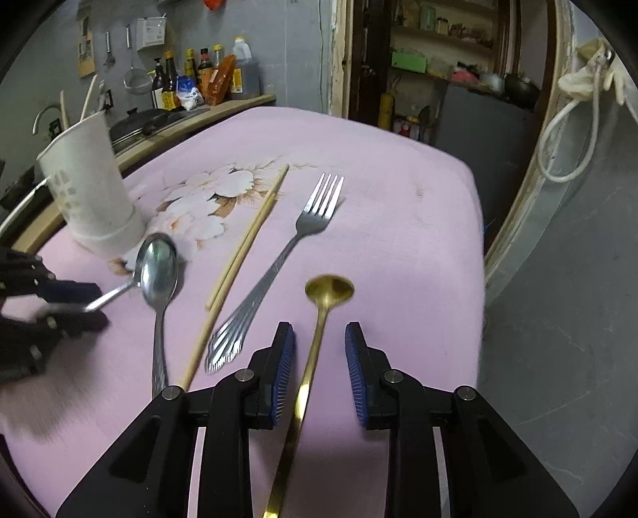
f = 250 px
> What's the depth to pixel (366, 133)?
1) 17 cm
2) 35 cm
2
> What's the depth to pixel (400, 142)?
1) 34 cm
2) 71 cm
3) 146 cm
1
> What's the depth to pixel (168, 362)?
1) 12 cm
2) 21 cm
1
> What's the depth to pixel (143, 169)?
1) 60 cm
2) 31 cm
2
